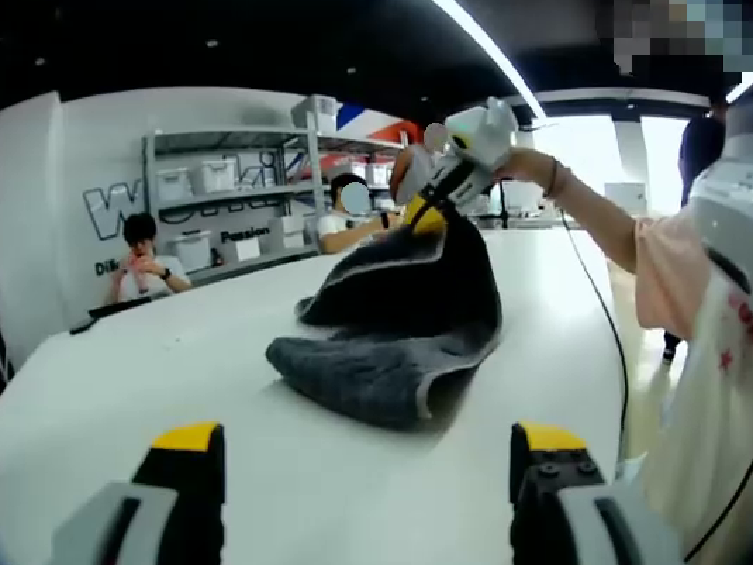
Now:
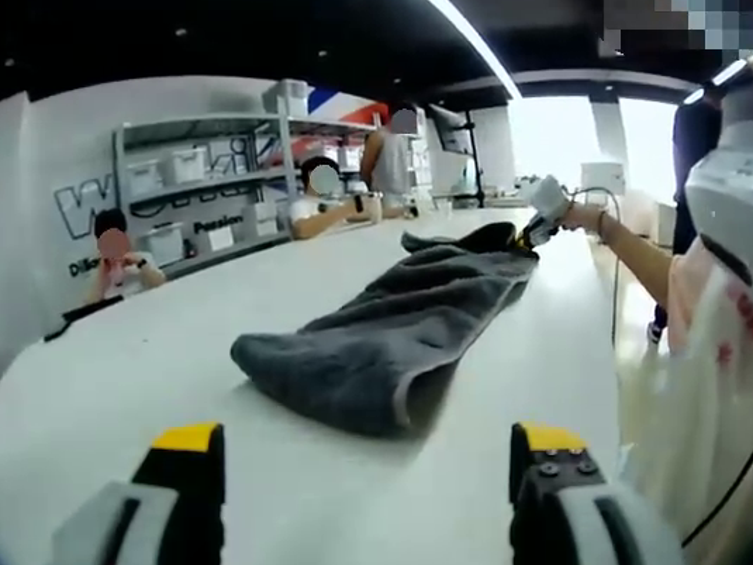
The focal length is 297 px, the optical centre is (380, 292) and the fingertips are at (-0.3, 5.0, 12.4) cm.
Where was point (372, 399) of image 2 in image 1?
[397, 396]
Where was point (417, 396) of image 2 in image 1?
[438, 395]
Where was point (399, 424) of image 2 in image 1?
[420, 418]
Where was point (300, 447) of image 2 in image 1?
[324, 442]
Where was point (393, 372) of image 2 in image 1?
[416, 373]
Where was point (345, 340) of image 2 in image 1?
[373, 345]
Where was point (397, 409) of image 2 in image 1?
[419, 404]
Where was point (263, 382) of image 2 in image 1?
[297, 380]
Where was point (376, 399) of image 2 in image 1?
[401, 396]
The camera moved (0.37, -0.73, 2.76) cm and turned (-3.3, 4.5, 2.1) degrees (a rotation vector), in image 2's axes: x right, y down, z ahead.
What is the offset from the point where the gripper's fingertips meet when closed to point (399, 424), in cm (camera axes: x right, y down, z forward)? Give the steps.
Match in image 1: (420, 418)
Lens distortion: small
With the camera's turn undone = (420, 418) rotated by (3.3, -4.5, -2.1) degrees = (400, 396)
Shift in y = 396 - 424 = -28 px
Pixels from centre = 396 - 292 = 104 px
Depth = (focal length * move down - pixels from centre * move ahead) / shift = (297 * (-0.73) - 104 * 2.76) / (-28) = (-216.81 - 287.04) / (-28) = -503.85 / (-28) = 18.0 cm
Right of the camera ~ 1.2 cm
Down from the camera ~ 8.6 cm
From the fingertips = (right, down, depth) - fingertips = (1.2, 8.6, 18.0) - (-0.3, 5.0, 12.4) = (1.5, 3.6, 5.6) cm
If I closed now, would that point be between the fingertips? no
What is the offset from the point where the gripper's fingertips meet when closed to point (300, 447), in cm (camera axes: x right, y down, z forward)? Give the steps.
Match in image 1: (324, 442)
Lens distortion: too large to triangulate
Depth by eye ~ 18.3 cm
Right of the camera ~ -5.6 cm
Down from the camera ~ 10.9 cm
From the fingertips = (right, down, depth) - fingertips = (-5.6, 10.9, 18.3) - (-0.3, 5.0, 12.4) = (-5.3, 5.9, 5.9) cm
If I closed now, would that point be between the fingertips? no
